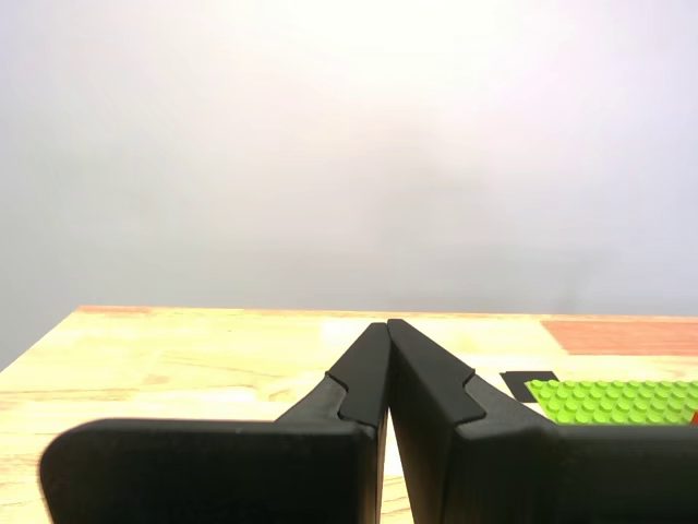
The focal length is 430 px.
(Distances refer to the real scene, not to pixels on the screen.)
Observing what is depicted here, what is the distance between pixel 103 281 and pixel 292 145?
55.6cm

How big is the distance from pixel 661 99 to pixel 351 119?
0.683 m

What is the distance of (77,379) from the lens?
38.9cm

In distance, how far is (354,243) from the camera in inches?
40.10

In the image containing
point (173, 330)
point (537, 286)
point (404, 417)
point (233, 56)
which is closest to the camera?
point (404, 417)

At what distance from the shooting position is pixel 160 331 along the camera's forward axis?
0.472 metres

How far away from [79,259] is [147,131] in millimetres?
348

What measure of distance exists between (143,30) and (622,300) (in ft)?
4.202

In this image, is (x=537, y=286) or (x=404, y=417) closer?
(x=404, y=417)

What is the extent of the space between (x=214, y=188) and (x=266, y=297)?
28.7 cm

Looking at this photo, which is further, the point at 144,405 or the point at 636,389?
the point at 636,389

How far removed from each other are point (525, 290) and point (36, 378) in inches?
39.88

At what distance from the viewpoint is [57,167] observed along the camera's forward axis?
0.920 m

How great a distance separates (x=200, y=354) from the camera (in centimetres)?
43.4

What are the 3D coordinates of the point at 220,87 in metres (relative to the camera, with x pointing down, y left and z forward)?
(-0.359, 0.260, 0.887)

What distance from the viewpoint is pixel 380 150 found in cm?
94.6

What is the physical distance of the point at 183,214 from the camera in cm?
97.3

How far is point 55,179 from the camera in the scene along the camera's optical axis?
3.047ft

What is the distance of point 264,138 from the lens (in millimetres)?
926

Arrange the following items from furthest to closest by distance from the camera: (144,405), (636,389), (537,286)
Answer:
(537,286), (636,389), (144,405)

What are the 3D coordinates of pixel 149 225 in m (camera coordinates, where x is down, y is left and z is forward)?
(-0.081, 0.448, 0.976)

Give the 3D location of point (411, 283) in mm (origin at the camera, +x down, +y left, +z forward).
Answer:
(55, -162, 1060)

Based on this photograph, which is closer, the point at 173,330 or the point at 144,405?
the point at 144,405
